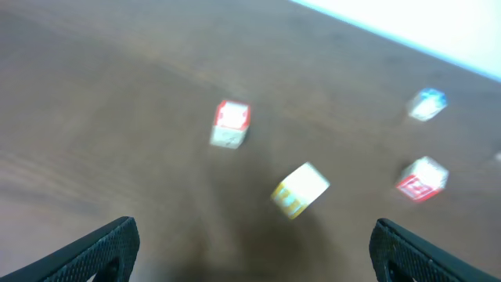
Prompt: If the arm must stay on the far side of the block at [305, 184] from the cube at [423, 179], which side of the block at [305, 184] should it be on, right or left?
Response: left

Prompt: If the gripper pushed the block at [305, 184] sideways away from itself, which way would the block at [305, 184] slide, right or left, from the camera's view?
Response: right

